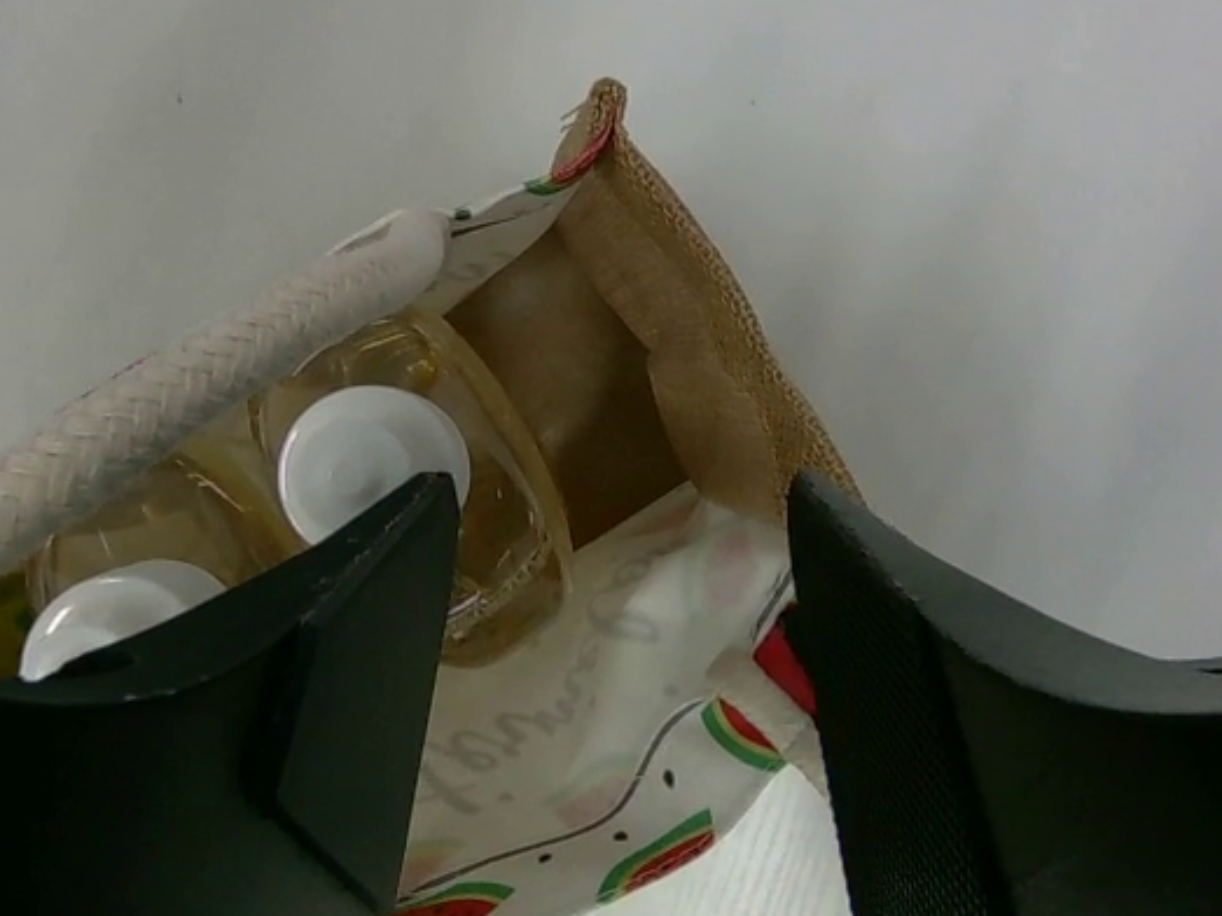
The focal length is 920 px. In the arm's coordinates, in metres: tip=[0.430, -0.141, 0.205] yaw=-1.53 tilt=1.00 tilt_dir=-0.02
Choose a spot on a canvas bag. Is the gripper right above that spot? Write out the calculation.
Canvas bag: at (587, 760)
Going straight down, the gripper lands at: (572, 495)
Error right in the image: about 0.001 m
Error up in the image: about -0.069 m
Image right, in the arm's axes = (cos(yaw), sin(yaw)) = (cos(-1.53), sin(-1.53)) = (0.041, -0.999)
Image up, in the arm's axes = (-sin(yaw), cos(yaw)) = (0.999, 0.041)
Move = error right * image right + error up * image up = 0.001 * (0.041, -0.999) + (-0.069) * (0.999, 0.041) = (-0.069, -0.004) m
Goal = tip + move = (0.430, -0.141) + (-0.069, -0.004) = (0.361, -0.145) m
Length of the move = sqrt((-0.069)^2 + (-0.004)^2) = 0.069 m
Lined up (within 0.02 m)? 0.069 >= 0.02, so no
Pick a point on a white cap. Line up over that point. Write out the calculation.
White cap: at (358, 440)
Going straight down, the gripper lands at: (572, 495)
Error right in the image: about -0.041 m
Error up in the image: about 0.009 m
Image right, in the arm's axes = (cos(yaw), sin(yaw)) = (cos(-1.53), sin(-1.53)) = (0.041, -0.999)
Image up, in the arm's axes = (-sin(yaw), cos(yaw)) = (0.999, 0.041)
Move = error right * image right + error up * image up = -0.041 * (0.041, -0.999) + 0.009 * (0.999, 0.041) = (0.007, 0.041) m
Goal = tip + move = (0.430, -0.141) + (0.007, 0.041) = (0.437, -0.100) m
Length of the move = sqrt(0.007^2 + 0.041^2) = 0.042 m
Lined up before the move (within 0.02 m)? 0.042 >= 0.02, so no
